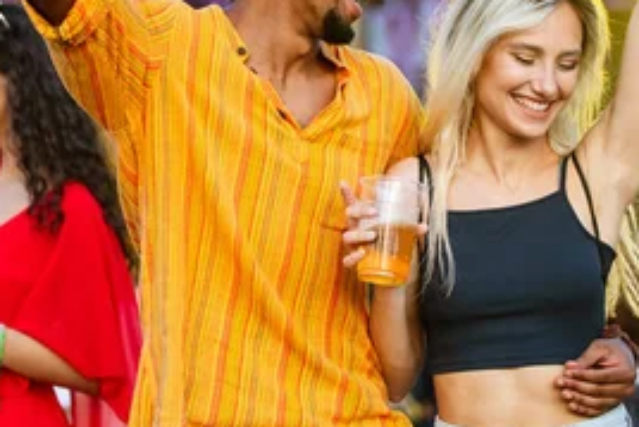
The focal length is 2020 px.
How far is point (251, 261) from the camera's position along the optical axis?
3354 mm

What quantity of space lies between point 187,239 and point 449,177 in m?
0.54

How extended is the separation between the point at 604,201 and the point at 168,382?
2.91ft

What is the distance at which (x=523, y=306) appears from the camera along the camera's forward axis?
3536mm

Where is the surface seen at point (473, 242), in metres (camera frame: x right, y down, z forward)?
(0.27, 0.05, 3.58)

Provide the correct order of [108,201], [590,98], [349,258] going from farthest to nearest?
[108,201], [590,98], [349,258]

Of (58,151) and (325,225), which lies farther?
(58,151)

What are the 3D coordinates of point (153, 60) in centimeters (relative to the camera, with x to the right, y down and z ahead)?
(-28, -26, 339)

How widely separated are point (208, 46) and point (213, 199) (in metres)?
0.27

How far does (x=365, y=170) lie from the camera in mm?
3519

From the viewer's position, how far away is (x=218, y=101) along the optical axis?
3407 millimetres

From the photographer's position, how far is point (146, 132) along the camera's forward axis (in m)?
3.42

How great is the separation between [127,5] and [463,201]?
732 mm

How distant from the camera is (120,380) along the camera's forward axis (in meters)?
4.38

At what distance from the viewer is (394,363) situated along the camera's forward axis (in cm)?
354

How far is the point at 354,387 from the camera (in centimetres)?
343

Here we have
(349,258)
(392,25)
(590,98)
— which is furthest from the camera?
(392,25)

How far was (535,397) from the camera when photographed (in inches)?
139

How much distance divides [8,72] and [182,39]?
1.24m

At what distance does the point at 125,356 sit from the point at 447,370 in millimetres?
1046

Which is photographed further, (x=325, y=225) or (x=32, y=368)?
(x=32, y=368)

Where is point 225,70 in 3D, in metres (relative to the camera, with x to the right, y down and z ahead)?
(-0.16, -0.24, 3.43)
